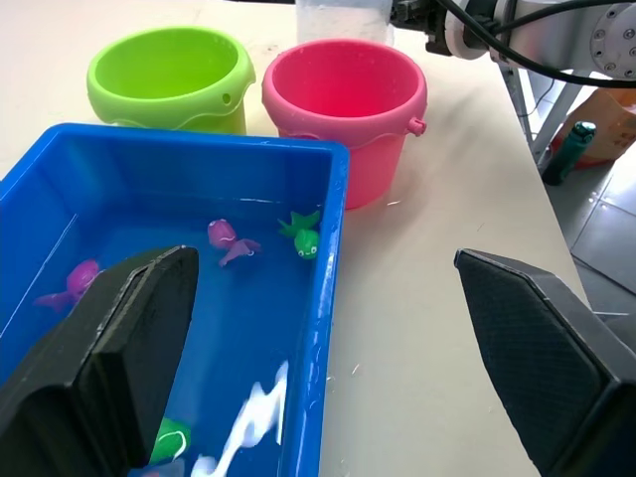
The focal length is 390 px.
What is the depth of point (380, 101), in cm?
30.1
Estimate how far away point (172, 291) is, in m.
0.081
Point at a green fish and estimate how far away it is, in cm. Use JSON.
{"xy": [305, 238], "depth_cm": 24.6}
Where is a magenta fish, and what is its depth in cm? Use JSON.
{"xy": [222, 236], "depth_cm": 26.1}
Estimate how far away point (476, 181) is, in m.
0.327
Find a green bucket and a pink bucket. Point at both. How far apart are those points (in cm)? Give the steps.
Green bucket: pixel (129, 74), depth ~ 29.6 cm
Pink bucket: pixel (354, 93), depth ~ 31.1 cm
Difference across the image ~ 17.3 cm
Depth difference = 31.1 - 29.6 = 1.5 cm
Straight-line distance = sqrt(difference across the image**2 + depth difference**2) = sqrt(17.3**2 + 1.5**2) = 17.4 cm
